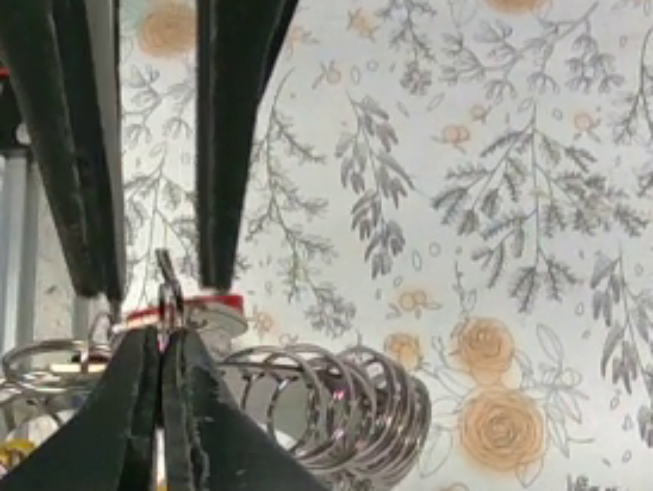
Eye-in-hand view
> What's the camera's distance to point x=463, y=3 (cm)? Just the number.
55.7
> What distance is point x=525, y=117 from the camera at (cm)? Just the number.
52.6
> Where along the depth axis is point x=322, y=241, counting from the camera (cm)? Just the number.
49.4
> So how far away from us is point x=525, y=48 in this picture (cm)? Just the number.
54.4
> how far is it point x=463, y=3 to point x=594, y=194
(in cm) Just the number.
13.7
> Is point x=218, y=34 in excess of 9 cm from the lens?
Yes.
